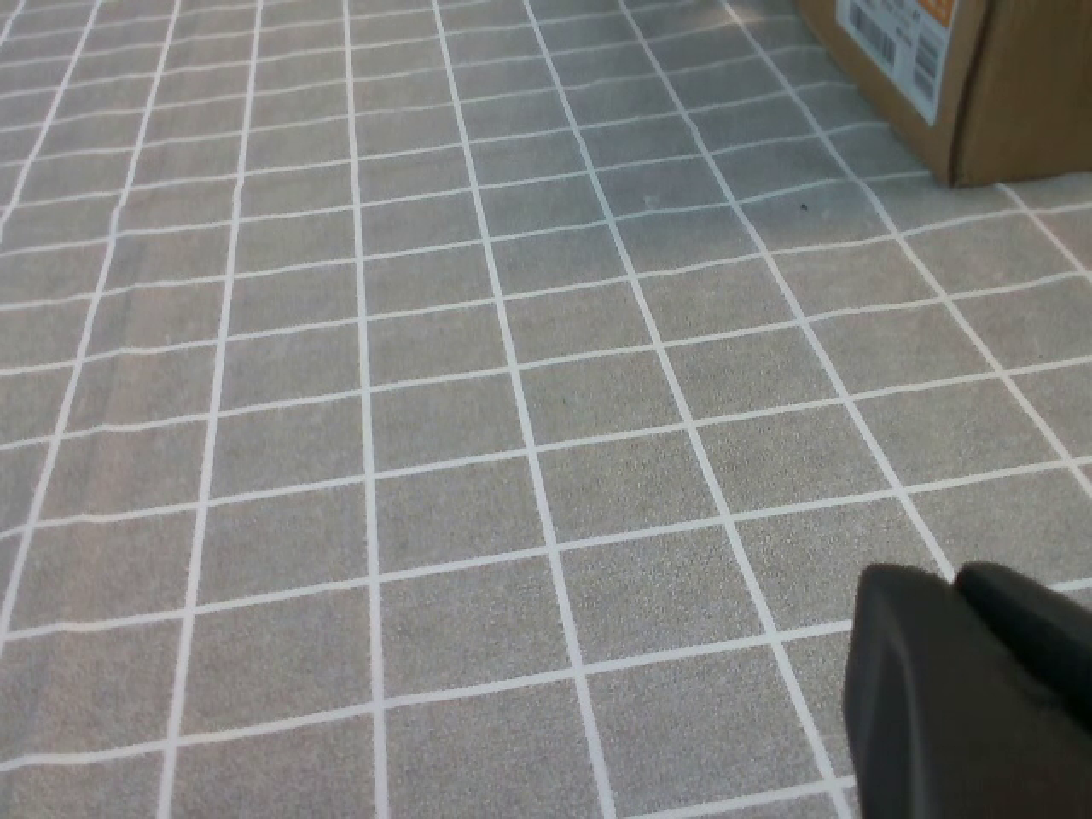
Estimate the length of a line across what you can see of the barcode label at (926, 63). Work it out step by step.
Actual size ~ 2.0 cm
Endpoints: (922, 93), (931, 36)
Size in the image = sqrt((931 - 922)**2 + (93 - 36)**2) = 58 px
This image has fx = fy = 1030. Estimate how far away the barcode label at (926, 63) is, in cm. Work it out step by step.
Distance from the camera = focal length * actual size / size in the image = 1030 * 2.0 / 58 = 35.5 cm
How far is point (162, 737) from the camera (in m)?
0.24
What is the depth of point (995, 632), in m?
0.09
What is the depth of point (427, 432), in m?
0.31
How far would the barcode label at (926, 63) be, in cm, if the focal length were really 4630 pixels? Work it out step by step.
Distance from the camera = focal length * actual size / size in the image = 4630 * 2.0 / 58 = 159.7 cm
